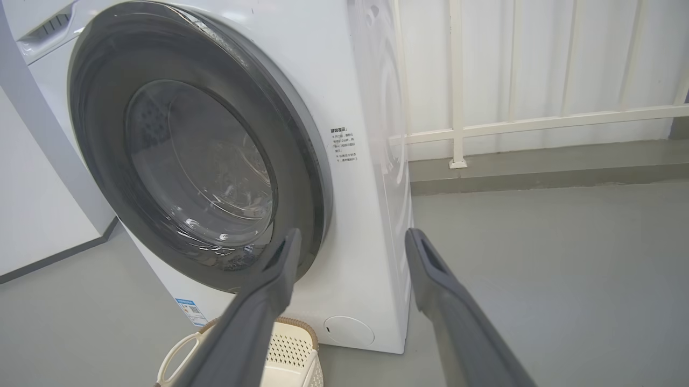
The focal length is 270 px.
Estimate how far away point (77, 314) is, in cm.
82.6
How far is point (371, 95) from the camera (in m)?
0.334
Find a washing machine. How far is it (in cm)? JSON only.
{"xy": [223, 100], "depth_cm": 31.8}
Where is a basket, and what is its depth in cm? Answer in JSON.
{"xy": [293, 364], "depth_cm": 50.7}
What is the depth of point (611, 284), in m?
0.556
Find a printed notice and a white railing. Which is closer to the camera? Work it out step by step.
Printed notice: at (343, 136), depth ≈ 32.2 cm
White railing: at (623, 114), depth ≈ 85.3 cm
Depths: 32.2 < 85.3
Closer to the camera: printed notice
